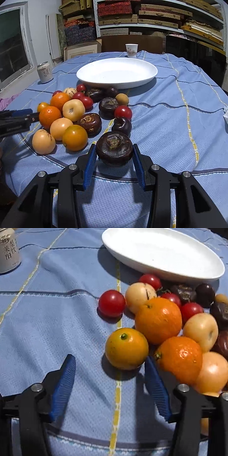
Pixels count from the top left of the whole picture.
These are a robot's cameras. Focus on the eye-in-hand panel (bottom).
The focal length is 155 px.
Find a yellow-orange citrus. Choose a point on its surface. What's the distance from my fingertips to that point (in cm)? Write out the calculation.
Where the fingertips would meet: pixel (109, 360), depth ≈ 13.1 cm
Yellow-orange citrus: pixel (127, 349), depth ≈ 11.5 cm
Forward = object depth - fingertip depth = 11.5 - 13.1 = -1.6 cm
Right of the fingertips ≈ 1.4 cm
Down from the fingertips ≈ -1.3 cm
Distance = sqrt(forward^2 + right^2 + down^2) = sqrt((-1.6)^2 + 1.4^2 + (-1.3)^2) = 2.5 cm
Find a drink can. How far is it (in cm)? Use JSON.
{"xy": [4, 252], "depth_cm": 22.0}
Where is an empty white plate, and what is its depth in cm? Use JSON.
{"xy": [162, 272], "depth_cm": 19.2}
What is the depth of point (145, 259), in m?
0.265
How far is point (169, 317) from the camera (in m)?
0.130
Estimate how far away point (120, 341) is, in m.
0.118
